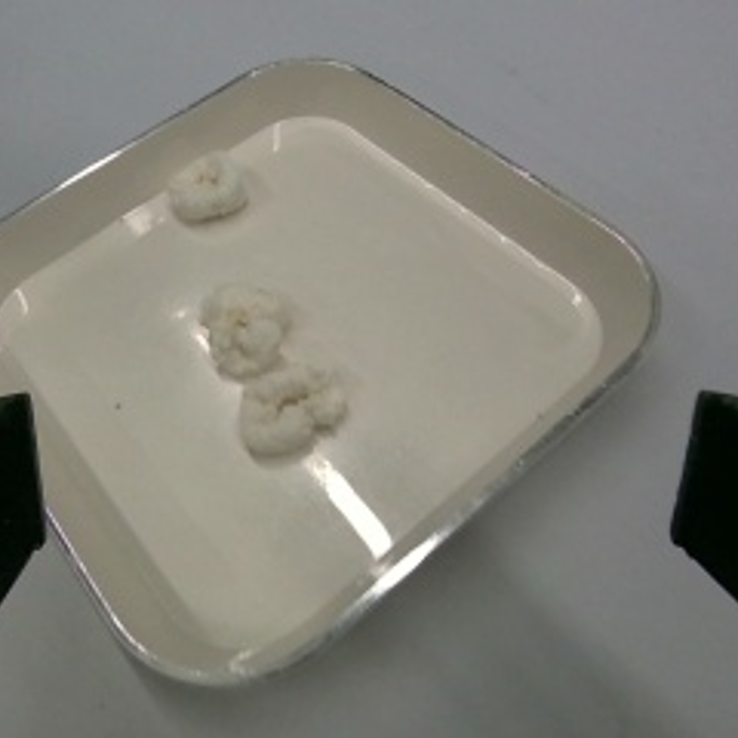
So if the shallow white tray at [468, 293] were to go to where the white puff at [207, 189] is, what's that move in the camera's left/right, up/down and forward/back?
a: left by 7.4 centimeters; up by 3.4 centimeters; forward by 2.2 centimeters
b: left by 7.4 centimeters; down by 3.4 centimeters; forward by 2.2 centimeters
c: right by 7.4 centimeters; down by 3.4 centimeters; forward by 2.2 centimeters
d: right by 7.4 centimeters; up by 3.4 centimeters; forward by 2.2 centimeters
a
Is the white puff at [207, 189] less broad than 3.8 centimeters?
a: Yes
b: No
a
